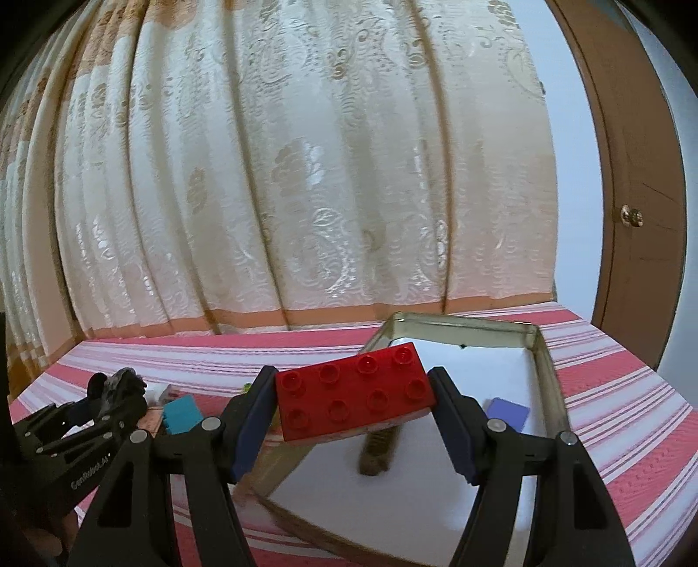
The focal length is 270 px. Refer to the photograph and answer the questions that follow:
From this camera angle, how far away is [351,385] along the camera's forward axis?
0.103 m

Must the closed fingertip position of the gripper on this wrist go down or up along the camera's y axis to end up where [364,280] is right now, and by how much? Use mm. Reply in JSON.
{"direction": "up", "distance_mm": 68}

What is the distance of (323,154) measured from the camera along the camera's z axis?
0.344 m

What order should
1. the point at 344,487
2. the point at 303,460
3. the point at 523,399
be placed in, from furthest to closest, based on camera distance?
the point at 523,399 > the point at 303,460 > the point at 344,487

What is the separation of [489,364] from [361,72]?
465 mm

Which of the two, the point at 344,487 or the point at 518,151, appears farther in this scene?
the point at 518,151

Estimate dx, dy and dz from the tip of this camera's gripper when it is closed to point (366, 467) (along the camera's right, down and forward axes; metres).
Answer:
(0.010, 0.091, 0.046)

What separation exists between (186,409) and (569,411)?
0.395 m

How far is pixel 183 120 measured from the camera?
1.100 feet

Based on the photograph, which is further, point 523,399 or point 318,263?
point 318,263

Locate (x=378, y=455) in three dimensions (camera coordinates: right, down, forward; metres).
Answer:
(0.021, 0.118, 0.179)

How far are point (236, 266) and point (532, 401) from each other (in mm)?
447

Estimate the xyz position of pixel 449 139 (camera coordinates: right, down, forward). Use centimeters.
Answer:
(14.2, -23.5, 32.2)

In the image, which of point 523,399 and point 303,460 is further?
point 523,399

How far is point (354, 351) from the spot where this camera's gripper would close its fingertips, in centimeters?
24.3

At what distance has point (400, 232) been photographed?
0.400 m

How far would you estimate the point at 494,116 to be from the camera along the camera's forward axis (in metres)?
0.306

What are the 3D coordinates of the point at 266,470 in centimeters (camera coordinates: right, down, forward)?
(-5.6, 11.3, 14.5)

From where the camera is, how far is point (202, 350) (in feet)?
1.306

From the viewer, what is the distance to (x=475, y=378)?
26.9 centimetres

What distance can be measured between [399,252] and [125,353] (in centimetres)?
56.3

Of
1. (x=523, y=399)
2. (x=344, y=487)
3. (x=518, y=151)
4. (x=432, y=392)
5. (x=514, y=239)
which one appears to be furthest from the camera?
(x=514, y=239)

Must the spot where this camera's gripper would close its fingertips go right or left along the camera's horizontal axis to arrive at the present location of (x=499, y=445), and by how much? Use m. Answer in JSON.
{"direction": "right", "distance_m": 0.042}

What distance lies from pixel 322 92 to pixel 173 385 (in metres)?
0.471

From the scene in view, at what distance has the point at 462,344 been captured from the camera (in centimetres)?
33.2

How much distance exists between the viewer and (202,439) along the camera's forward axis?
64 mm

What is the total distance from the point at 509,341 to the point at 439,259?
0.571 ft
